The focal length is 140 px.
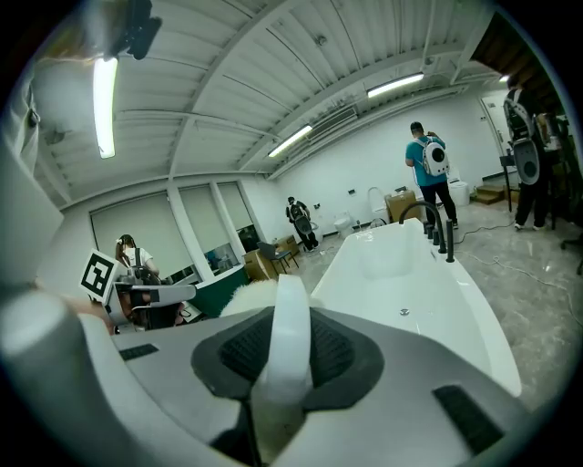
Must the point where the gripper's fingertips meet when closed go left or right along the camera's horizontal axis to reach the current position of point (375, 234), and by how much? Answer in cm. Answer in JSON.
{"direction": "right", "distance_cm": 85.9}

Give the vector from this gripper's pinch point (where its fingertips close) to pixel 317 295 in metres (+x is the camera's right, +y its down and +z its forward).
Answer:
(0.144, 0.248, 0.597)

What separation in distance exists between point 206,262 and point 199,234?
59.9 cm

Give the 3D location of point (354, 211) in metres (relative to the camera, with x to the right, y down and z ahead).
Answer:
(1.697, -0.752, 3.494)

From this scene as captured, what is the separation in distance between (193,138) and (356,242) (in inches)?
110.44

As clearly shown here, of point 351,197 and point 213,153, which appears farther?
point 351,197

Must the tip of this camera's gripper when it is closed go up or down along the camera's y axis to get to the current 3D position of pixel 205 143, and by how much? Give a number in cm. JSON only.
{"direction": "up", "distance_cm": 172.9}

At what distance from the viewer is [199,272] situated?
2.24 meters

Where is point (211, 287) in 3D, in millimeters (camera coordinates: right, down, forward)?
(-1206, 733, 1842)

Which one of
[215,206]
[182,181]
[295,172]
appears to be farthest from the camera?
[295,172]

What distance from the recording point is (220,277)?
2.10 m

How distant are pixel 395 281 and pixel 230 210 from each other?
3398mm

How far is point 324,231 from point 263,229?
6.038ft

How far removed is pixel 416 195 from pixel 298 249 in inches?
128.45

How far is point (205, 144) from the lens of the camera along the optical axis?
1918 millimetres

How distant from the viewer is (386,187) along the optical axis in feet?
9.37

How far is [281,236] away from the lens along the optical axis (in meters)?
4.03

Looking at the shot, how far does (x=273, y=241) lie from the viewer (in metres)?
3.55

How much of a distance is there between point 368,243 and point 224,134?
2791mm

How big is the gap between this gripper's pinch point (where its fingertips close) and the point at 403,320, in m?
1.05

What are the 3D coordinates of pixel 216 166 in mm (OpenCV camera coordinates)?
(-1707, -1638, 2675)

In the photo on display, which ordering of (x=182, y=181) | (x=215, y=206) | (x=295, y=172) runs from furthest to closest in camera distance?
(x=295, y=172) → (x=215, y=206) → (x=182, y=181)

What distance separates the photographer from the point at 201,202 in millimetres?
2618

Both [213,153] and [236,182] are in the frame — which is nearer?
[213,153]

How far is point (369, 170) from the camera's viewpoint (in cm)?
295.5

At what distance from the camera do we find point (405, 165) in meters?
2.44
